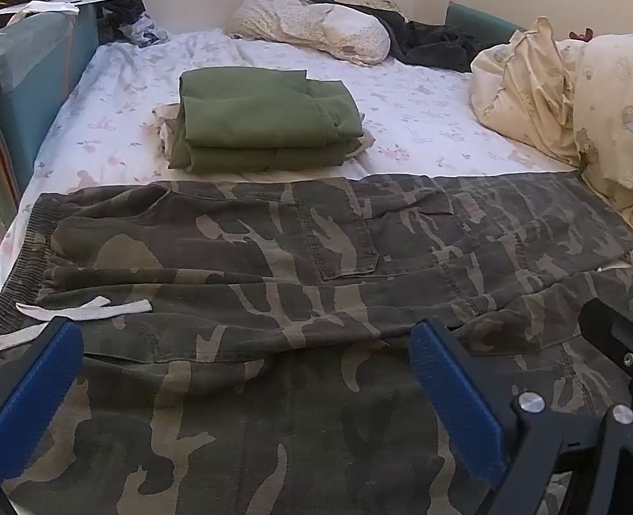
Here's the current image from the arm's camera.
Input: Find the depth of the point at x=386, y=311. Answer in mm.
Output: Looking through the camera, the point at x=386, y=311 is about 358 mm away.
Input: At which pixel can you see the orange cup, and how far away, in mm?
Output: This image doesn't seem to have an orange cup in it.
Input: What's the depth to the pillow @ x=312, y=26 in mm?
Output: The estimated depth of the pillow @ x=312, y=26 from the camera is 1122 mm.
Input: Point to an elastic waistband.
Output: x=17, y=284
